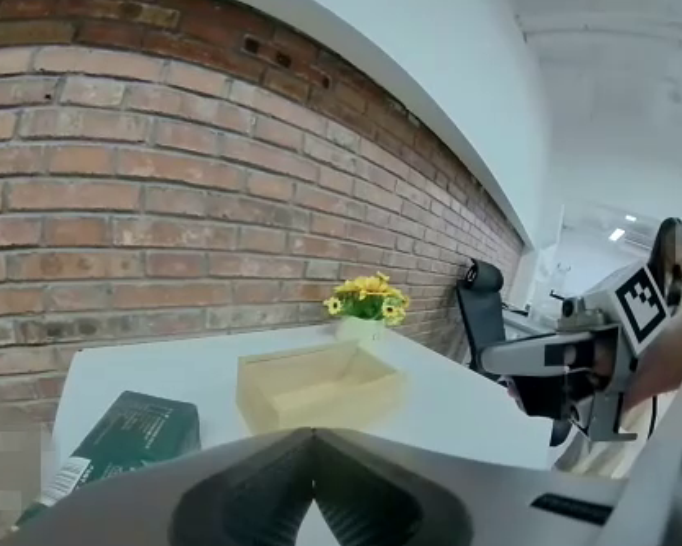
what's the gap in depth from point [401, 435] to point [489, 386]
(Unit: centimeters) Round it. 19 cm
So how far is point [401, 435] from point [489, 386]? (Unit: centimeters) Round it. 33 cm
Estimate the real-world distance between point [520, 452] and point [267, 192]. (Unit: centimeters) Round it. 68 cm
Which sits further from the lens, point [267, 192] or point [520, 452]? Point [267, 192]
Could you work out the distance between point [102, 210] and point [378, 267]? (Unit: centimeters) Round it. 74 cm
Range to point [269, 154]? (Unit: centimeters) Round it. 49 cm
